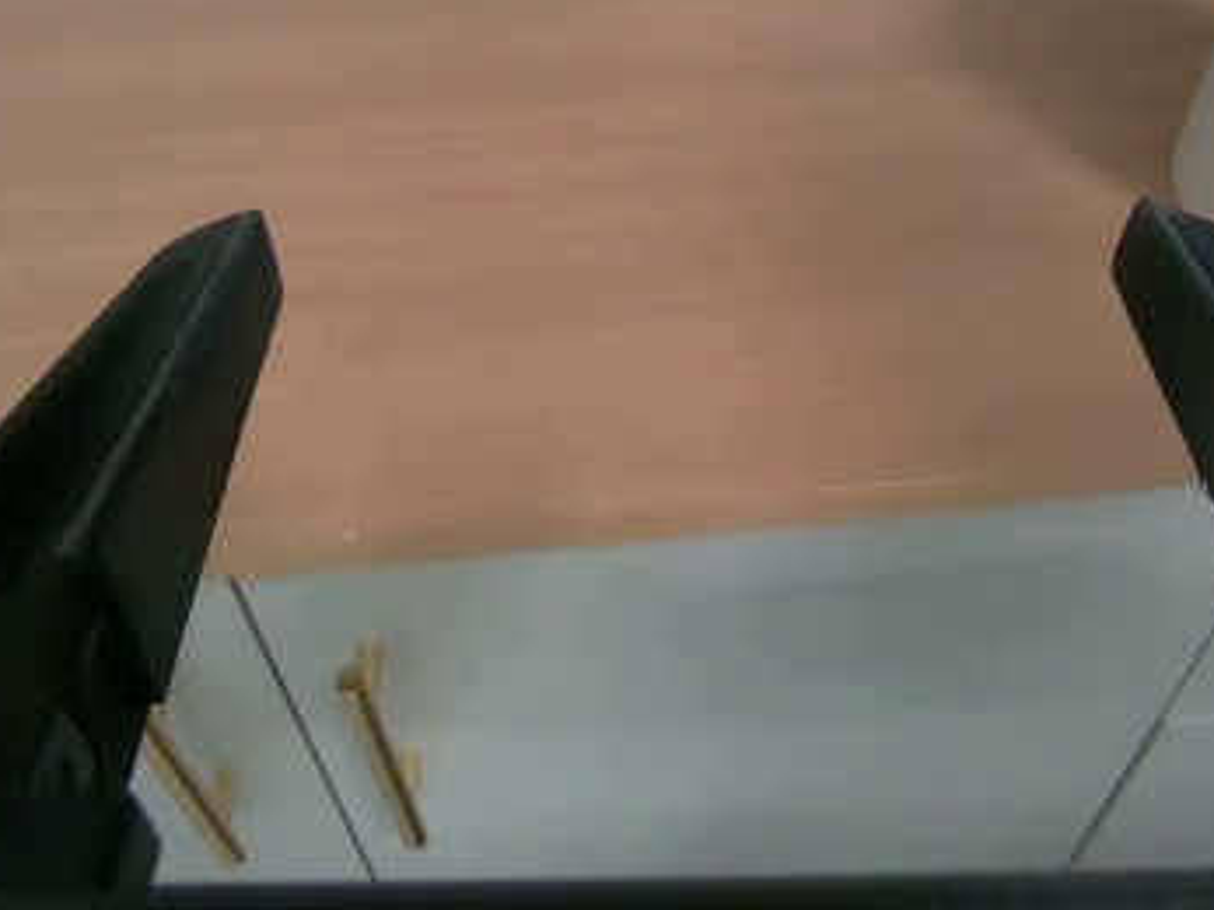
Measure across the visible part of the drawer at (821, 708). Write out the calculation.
Real size ≈ 39.9 cm
Opposite edges: (322, 758), (1179, 673)
Size in the image = √((1179 - 322)² + (758 - 673)²) = 861 px
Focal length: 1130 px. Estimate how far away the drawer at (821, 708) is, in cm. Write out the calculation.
Distance = focal length · real size / size in the image = 1130 · 39.9 / 861 = 52.4 cm
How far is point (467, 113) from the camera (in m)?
0.542
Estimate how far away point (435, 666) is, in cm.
42.4
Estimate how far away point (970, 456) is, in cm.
38.7
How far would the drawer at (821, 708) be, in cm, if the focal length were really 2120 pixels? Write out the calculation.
Distance = focal length · real size / size in the image = 2120 · 39.9 / 861 = 98.2 cm
